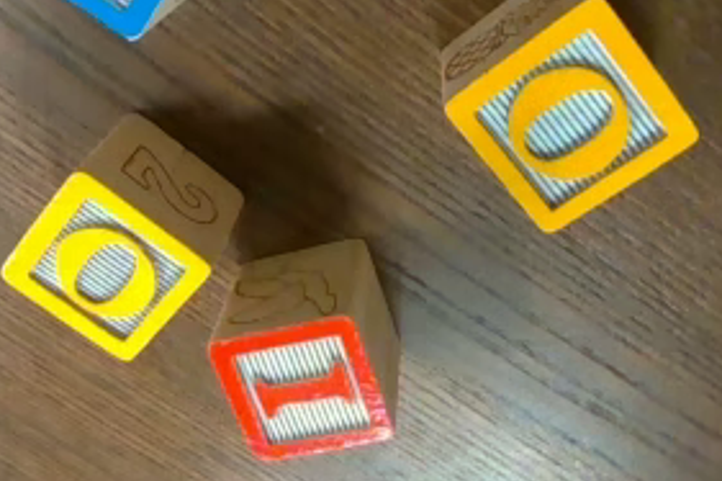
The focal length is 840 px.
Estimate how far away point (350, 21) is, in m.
0.161
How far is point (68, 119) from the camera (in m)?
0.175
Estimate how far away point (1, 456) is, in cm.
21.5
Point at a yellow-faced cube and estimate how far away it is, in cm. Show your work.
Pixel: (563, 109)
Endpoints: (482, 158), (636, 46)
Apparent size = √((636 - 482)² + (158 - 46)²) = 190 px
Real size ≈ 3.0 cm
Depth = focal length × real size / apparent size = 840 × 3.0 / 190 = 13.3 cm
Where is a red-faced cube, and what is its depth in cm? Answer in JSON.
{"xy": [307, 345], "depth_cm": 15.6}
